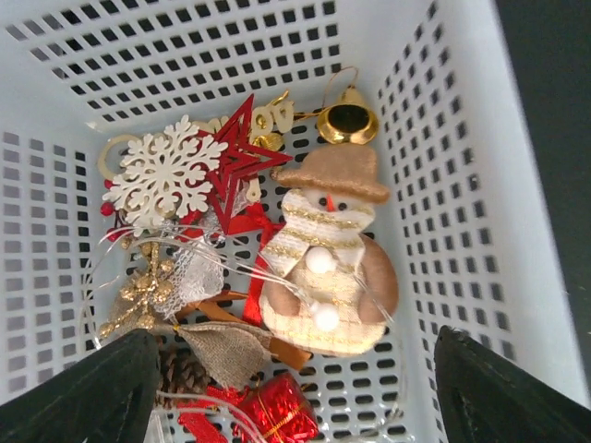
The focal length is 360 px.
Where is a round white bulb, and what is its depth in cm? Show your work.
Position in the image: (320, 262)
Opposite edges: (316, 246), (323, 272)
Size in the image = sqrt((323 - 316)**2 + (272 - 246)**2) = 27 px
Real size ~ 1.6 cm
Distance from the camera = focal length * real size / size in the image = 360 * 1.6 / 27 = 21.3 cm
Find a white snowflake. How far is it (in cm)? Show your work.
Position in the image: (164, 166)
Opposite edges: (113, 201), (224, 149)
Size in the image = sqrt((224 - 113)**2 + (201 - 149)**2) = 123 px
Real size ~ 8.6 cm
Distance from the camera = focal length * real size / size in the image = 360 * 8.6 / 123 = 25.2 cm
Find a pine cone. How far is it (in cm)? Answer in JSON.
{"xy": [183, 376], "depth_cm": 21.0}
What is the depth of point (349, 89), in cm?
24.0
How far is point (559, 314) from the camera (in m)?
0.11
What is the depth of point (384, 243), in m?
0.23
